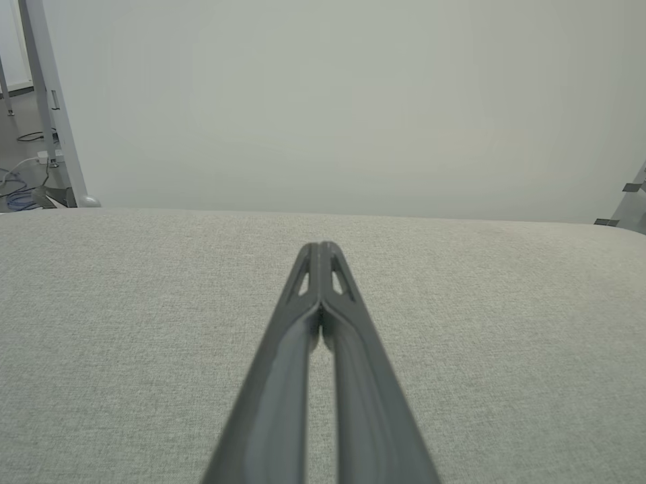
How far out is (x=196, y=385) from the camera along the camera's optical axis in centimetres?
22.2

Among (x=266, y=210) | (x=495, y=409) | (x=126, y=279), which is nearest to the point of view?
(x=495, y=409)

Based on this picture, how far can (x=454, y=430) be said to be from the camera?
220mm

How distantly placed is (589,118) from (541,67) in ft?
0.533

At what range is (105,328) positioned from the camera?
0.823 feet

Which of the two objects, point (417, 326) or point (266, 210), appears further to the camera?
point (266, 210)

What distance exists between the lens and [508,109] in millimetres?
626

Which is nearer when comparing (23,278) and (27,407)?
(27,407)

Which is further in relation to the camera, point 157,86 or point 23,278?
point 157,86

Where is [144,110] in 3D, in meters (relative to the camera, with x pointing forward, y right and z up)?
(0.587, -0.335, 0.248)

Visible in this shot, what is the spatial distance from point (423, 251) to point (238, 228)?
0.751 ft

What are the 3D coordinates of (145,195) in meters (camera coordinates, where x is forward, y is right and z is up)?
(0.686, -0.385, 0.100)

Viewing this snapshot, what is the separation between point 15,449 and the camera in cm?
17.5

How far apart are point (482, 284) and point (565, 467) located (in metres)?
0.179

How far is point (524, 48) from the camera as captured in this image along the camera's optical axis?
56.7cm

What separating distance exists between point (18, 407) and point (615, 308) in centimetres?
52.8

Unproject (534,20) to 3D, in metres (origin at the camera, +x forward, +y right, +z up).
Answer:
(0.543, 0.361, 0.378)

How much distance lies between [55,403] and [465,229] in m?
0.492

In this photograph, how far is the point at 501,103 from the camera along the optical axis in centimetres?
62.0

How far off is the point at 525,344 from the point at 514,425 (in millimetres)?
84

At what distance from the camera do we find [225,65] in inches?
21.80

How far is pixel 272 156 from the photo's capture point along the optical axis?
0.652 m

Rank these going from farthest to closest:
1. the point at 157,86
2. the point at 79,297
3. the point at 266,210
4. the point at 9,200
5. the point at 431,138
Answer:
the point at 9,200, the point at 266,210, the point at 431,138, the point at 157,86, the point at 79,297
